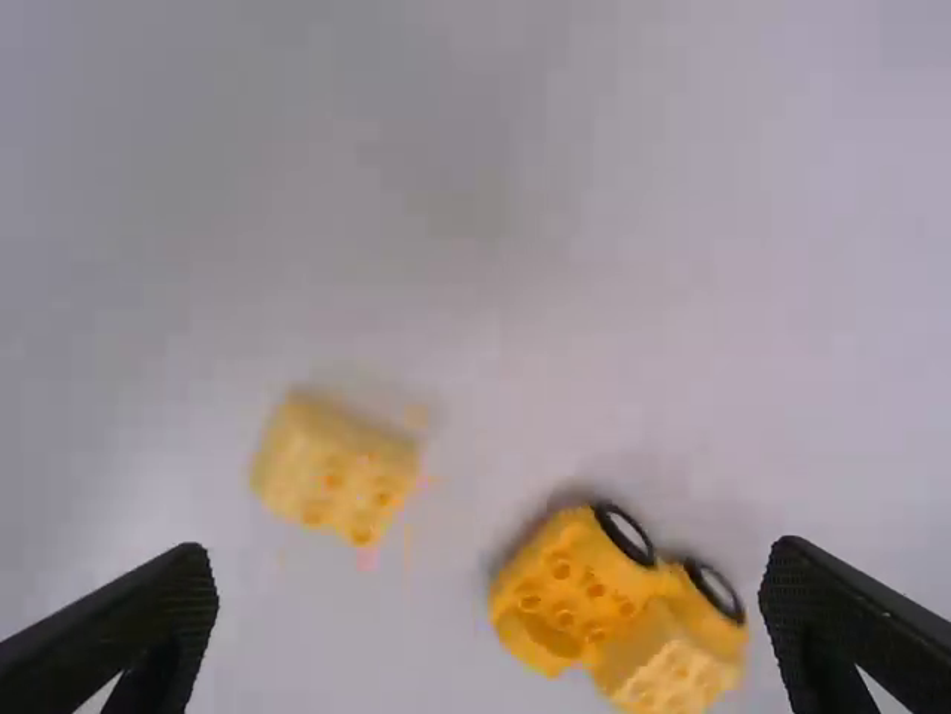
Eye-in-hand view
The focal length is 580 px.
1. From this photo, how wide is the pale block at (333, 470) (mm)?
I'd put it at 48mm.
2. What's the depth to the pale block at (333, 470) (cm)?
I'd estimate 16.4cm.
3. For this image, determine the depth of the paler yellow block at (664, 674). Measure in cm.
It's 18.7cm away.
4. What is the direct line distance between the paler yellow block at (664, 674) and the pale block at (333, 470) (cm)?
12.6cm
